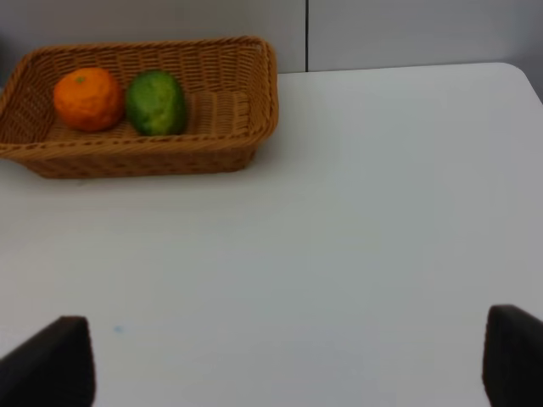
The surface at 355,339 lies at a distance from the surface at 41,281 of about 0.27 metres.
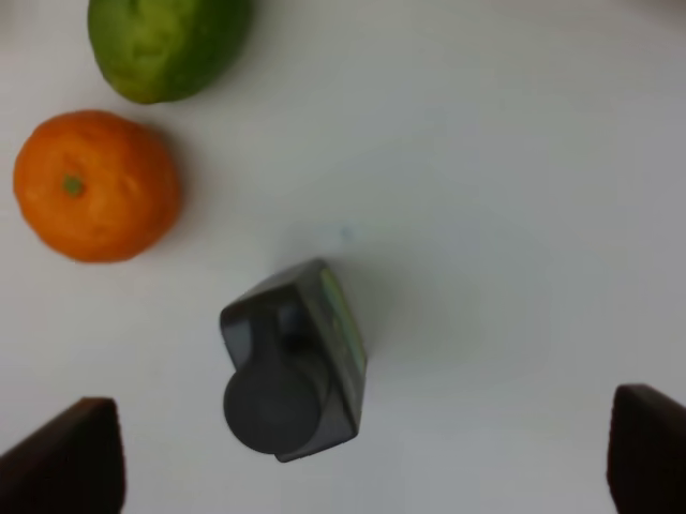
The surface at 277,311 lies at a distance from the green round fruit located at 166,44 of about 0.13 metres.
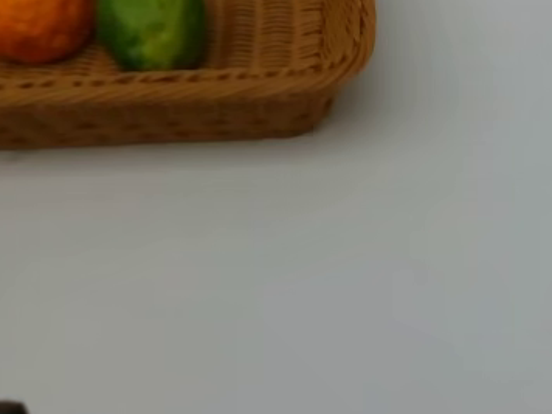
The surface at 366,331 lies at a distance from the surface at 464,141 of about 0.14 metres.
